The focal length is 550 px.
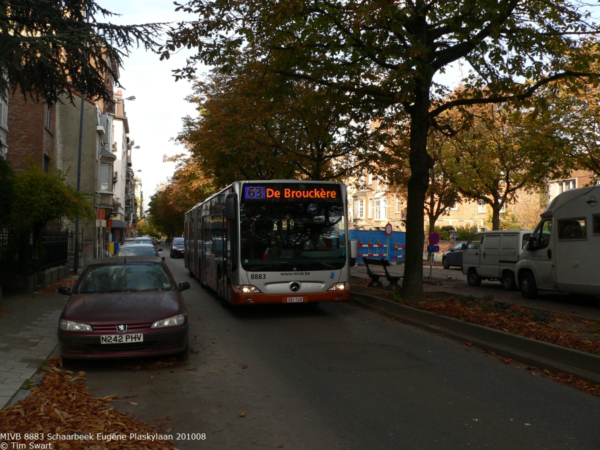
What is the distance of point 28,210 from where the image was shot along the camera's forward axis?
16.2m

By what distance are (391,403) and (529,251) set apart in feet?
40.0

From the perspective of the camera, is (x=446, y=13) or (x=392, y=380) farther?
(x=446, y=13)

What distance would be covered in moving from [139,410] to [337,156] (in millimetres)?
18915

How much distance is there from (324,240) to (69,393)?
22.8 ft

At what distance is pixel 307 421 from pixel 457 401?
1785mm

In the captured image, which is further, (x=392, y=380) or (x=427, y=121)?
(x=427, y=121)

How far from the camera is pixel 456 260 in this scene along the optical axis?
111 ft

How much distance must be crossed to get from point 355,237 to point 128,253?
49.7 feet

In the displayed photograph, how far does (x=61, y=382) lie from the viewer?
6719 mm

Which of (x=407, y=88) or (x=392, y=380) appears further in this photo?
(x=407, y=88)

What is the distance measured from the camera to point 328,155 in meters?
23.7

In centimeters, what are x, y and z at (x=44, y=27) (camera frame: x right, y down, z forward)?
(-610, -471, 1318)

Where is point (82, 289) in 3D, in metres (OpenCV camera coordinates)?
(-3.39, 1.00, 8.59)

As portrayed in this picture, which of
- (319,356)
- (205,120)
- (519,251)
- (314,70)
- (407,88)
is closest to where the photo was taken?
(319,356)

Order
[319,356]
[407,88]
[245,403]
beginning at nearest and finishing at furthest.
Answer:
[245,403], [319,356], [407,88]

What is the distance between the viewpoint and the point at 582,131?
22.3m

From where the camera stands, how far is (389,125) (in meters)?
18.1

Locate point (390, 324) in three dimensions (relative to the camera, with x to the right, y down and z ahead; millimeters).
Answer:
(1880, 2066, 11422)

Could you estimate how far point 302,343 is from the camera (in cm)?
937

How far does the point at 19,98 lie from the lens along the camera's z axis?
1072 inches

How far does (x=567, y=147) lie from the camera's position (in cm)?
2241

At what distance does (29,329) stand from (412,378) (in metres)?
7.30
